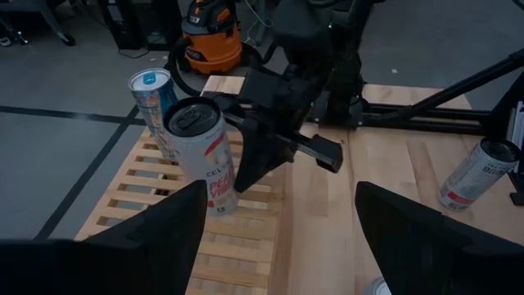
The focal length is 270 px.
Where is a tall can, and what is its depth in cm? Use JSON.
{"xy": [494, 156], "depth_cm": 41.2}
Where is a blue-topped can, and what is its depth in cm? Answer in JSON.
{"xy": [151, 84], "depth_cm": 32.2}
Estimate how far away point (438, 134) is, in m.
0.661
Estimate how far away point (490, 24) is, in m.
2.935
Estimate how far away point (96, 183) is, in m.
1.704
